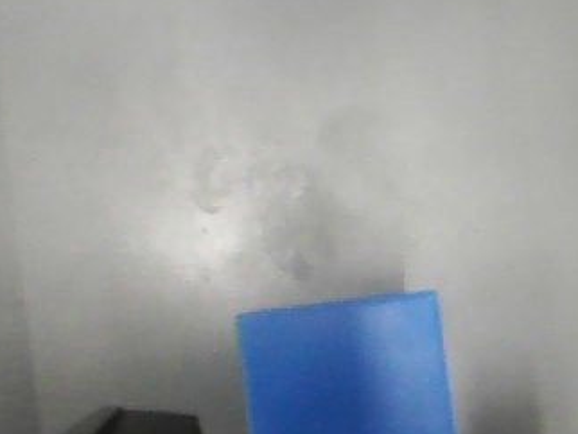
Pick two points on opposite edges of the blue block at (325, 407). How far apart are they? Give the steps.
Actual size ≈ 3.4 cm
Edge pixels: (250, 417), (449, 391)
Apparent size = √((449 − 250)² + (417 − 391)²) = 201 px
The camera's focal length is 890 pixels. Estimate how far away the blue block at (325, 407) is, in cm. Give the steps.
Depth = focal length × actual size / apparent size = 890 × 3.4 / 201 = 15.1 cm
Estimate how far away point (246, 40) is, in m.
0.186
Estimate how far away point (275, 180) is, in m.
0.186
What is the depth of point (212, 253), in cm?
18.3
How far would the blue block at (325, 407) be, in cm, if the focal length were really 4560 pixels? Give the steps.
Depth = focal length × actual size / apparent size = 4560 × 3.4 / 201 = 77.1 cm
